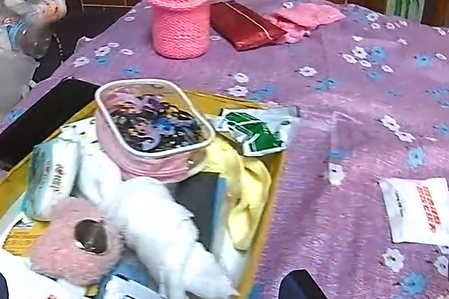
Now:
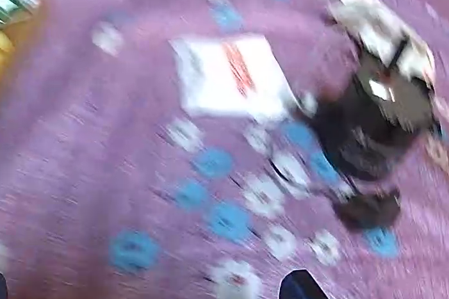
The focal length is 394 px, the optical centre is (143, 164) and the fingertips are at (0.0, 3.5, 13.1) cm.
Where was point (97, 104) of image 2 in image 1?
[332, 231]
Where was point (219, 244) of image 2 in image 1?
out of view
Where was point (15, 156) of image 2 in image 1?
[279, 268]
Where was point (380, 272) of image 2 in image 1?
out of view
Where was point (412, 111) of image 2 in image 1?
out of view
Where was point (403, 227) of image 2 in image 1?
out of view
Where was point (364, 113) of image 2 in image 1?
out of view
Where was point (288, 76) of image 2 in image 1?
out of view
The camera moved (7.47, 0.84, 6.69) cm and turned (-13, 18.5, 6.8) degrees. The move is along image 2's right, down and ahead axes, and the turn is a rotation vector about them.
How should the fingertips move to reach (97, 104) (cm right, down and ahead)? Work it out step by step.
Same point in image 1: (332, 231)
Lens distortion: too large to triangulate
Estimated depth ≈ 22.7 cm
Right of the camera = (x − centre x) × depth / focal length = (97 − 143) × 22.7 / 394 = -2.7 cm
Down from the camera = (y − centre y) × depth / focal length = (104 − 164) × 22.7 / 394 = -3.5 cm
Offset = (right, down, depth) − fingertips = (-2.7, -3.5, 22.7) − (0.0, 3.5, 13.1) = (-2.7, -7.0, 9.6) cm
Is that point where the fingertips would close? no
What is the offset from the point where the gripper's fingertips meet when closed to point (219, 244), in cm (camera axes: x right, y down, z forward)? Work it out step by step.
Same point in image 1: out of view, so can't triangulate
Estimated depth ≈ 17.7 cm
Right of the camera = (x − centre x) × depth / focal length = (219 − 143) × 17.7 / 394 = 3.4 cm
Down from the camera = (y − centre y) × depth / focal length = (244 − 164) × 17.7 / 394 = 3.6 cm
Offset = (right, down, depth) − fingertips = (3.4, 3.6, 17.7) − (0.0, 3.5, 13.1) = (3.4, 0.1, 4.6) cm
Is that point where the fingertips would close? no
